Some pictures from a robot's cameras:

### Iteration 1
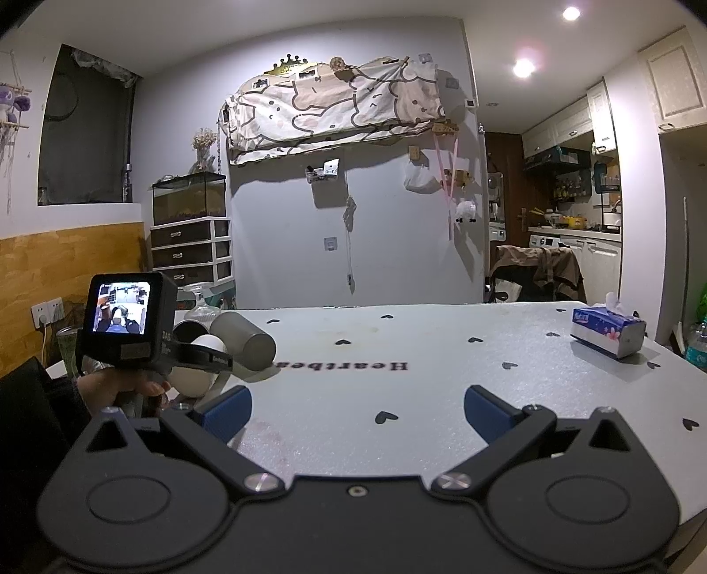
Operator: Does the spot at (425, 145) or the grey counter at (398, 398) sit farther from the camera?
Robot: The spot at (425, 145)
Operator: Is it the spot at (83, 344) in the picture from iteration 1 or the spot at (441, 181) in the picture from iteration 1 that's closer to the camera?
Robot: The spot at (83, 344) in the picture from iteration 1

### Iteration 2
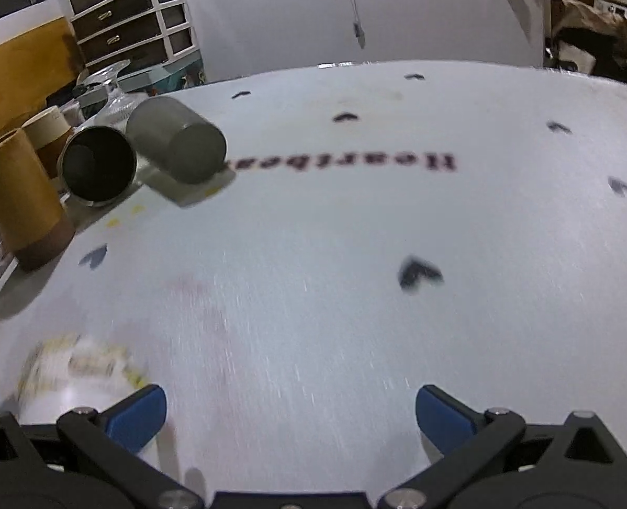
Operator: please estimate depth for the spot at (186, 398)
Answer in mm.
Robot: 179 millimetres
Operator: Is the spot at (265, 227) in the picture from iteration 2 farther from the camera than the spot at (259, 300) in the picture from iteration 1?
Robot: No
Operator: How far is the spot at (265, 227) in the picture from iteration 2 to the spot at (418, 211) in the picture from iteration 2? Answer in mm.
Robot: 108 millimetres
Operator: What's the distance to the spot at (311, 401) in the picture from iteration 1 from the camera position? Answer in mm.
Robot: 387 millimetres
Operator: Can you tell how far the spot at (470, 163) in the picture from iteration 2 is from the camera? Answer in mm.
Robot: 301 millimetres
